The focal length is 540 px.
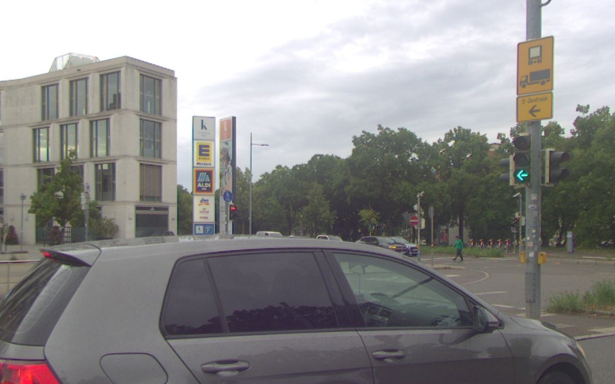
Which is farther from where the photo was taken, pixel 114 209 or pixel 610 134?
pixel 610 134

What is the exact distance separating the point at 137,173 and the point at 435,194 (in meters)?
30.8

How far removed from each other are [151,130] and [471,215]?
34.1m

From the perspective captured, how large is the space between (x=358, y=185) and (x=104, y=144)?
2734cm

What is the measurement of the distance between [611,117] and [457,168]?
16441mm

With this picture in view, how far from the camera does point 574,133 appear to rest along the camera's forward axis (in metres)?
63.0

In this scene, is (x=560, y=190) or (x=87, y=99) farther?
(x=560, y=190)

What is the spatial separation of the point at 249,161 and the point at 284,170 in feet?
85.8

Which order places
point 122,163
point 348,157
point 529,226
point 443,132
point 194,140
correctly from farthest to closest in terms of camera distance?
1. point 443,132
2. point 348,157
3. point 529,226
4. point 122,163
5. point 194,140

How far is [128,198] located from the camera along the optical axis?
47.5m

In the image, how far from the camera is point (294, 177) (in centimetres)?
7393

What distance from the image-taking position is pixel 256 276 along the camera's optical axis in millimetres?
3538

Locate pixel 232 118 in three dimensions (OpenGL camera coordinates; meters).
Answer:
(-5.54, 5.10, -39.39)

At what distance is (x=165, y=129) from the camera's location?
169ft

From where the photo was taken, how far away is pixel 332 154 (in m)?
73.1

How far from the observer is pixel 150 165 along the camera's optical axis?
50.3 m

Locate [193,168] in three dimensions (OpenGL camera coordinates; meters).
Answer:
(-8.27, 1.61, -38.85)

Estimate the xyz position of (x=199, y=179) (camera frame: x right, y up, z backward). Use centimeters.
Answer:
(-787, 88, -3900)

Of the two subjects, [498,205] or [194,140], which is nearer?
[194,140]

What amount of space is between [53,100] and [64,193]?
119ft

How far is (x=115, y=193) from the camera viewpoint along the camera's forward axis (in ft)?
156

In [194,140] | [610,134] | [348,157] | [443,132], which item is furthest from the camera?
[443,132]

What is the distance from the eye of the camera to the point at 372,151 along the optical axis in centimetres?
6174
